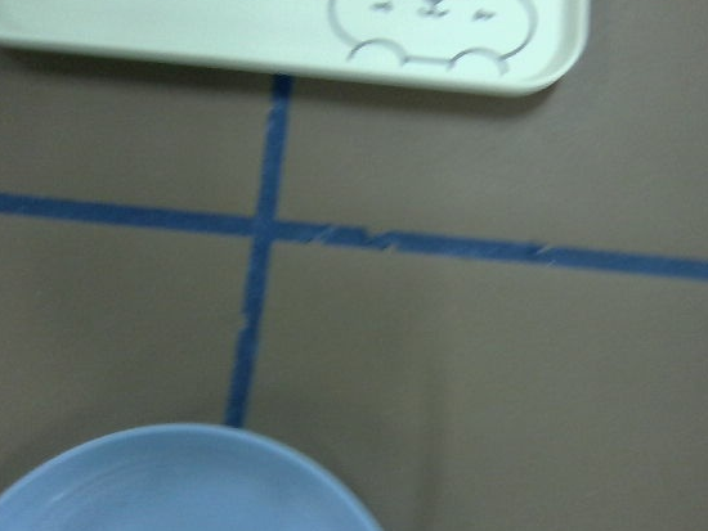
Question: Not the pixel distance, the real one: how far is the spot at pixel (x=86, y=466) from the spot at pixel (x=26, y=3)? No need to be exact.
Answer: It's about 225 mm.

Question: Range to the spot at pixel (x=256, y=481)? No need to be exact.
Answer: Around 254 mm.

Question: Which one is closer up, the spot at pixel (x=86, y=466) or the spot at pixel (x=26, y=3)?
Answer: Should be the spot at pixel (x=86, y=466).

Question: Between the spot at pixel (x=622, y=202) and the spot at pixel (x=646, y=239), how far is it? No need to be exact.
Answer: It's about 21 mm.

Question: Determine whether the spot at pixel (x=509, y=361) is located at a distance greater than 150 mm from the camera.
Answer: yes

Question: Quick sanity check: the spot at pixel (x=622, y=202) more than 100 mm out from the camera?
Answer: yes

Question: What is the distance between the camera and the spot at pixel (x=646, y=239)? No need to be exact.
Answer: The camera is 283 mm from the spot at pixel (x=646, y=239).

